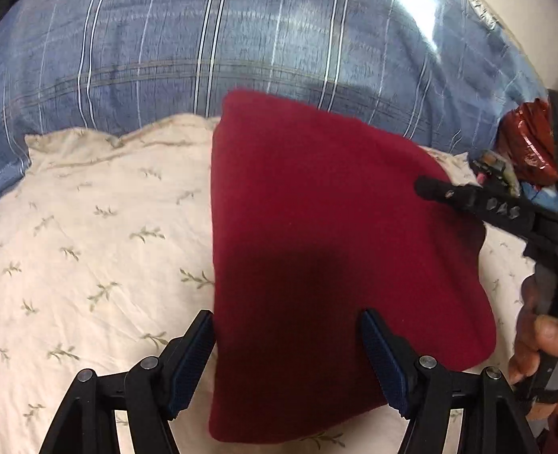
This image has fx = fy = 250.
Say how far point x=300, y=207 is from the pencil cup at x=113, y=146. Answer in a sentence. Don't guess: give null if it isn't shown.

null

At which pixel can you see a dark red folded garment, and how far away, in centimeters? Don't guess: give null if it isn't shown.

x=325, y=255, 12.8cm

